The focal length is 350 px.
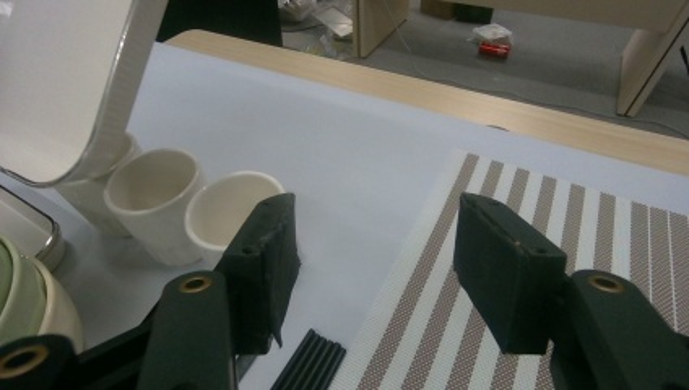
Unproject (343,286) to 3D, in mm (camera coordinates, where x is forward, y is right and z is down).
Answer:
(252, -1, 65)

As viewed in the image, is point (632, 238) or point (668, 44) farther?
point (668, 44)

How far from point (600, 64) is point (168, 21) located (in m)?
2.03

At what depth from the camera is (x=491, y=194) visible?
30.0 cm

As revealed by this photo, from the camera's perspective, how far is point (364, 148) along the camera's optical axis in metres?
0.35

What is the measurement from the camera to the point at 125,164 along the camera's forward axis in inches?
9.76

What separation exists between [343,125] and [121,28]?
223mm

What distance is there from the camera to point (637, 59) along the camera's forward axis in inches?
56.66

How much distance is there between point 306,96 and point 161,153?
0.20 m

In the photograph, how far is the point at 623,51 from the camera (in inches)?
70.18

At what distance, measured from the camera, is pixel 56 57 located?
0.21 m

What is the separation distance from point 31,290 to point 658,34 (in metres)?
1.83

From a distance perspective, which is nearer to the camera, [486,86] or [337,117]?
[337,117]

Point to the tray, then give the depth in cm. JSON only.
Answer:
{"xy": [65, 80], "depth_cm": 20.8}

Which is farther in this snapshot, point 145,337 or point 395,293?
point 395,293

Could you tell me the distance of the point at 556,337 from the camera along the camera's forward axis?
6.9 cm

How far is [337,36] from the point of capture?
190.9 centimetres

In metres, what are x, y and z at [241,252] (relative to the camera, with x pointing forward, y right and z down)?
(0.071, -0.021, 0.011)
